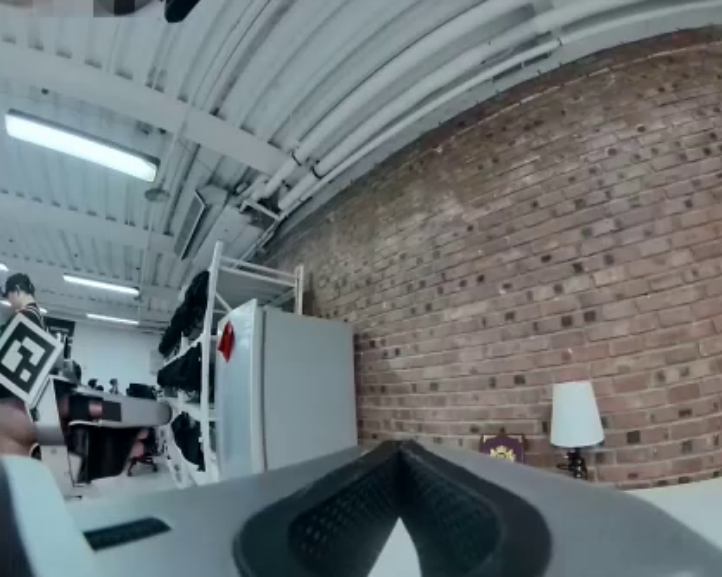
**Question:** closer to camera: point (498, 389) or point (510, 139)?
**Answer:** point (498, 389)

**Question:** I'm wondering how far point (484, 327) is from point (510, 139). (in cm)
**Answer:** 87.5 centimeters

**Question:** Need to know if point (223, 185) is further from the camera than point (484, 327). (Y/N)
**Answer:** Y

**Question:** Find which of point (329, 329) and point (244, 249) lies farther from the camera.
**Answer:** point (244, 249)

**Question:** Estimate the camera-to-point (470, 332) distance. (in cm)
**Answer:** 96.7 centimeters

